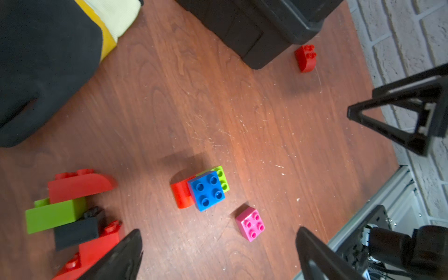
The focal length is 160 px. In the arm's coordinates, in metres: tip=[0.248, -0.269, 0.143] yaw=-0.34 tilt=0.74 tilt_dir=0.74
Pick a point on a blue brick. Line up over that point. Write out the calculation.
Blue brick: at (205, 190)
Going straight down, the gripper lands at: (184, 201)
Offset right in the image ≈ 0.013 m
Offset up in the image ≈ 0.016 m
Image right, in the arm's axes = (cos(yaw), sin(yaw)) = (cos(-0.34), sin(-0.34)) = (0.943, -0.333)
Image up, in the arm's axes = (-sin(yaw), cos(yaw)) = (0.333, 0.943)
Move = offset right * image right + offset up * image up = 0.013 * (0.943, -0.333) + 0.016 * (0.333, 0.943) = (0.018, 0.011) m
Goal = tip + move = (0.248, -0.269) + (0.018, 0.011) = (0.266, -0.258) m
Length of the move = sqrt(0.018^2 + 0.011^2) = 0.021 m
Already lined up (within 0.02 m)? 0.021 >= 0.02, so no
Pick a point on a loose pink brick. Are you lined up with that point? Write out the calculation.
Loose pink brick: at (251, 225)
Going straight down, the gripper lands at: (184, 201)
Offset right in the image ≈ 0.095 m
Offset up in the image ≈ -0.037 m
Image right, in the arm's axes = (cos(yaw), sin(yaw)) = (cos(-0.34), sin(-0.34)) = (0.943, -0.333)
Image up, in the arm's axes = (-sin(yaw), cos(yaw)) = (0.333, 0.943)
Move = offset right * image right + offset up * image up = 0.095 * (0.943, -0.333) + (-0.037) * (0.333, 0.943) = (0.077, -0.067) m
Goal = tip + move = (0.248, -0.269) + (0.077, -0.067) = (0.325, -0.336) m
Length of the move = sqrt(0.077^2 + (-0.067)^2) = 0.102 m
Lined up (within 0.02 m)? 0.102 >= 0.02, so no
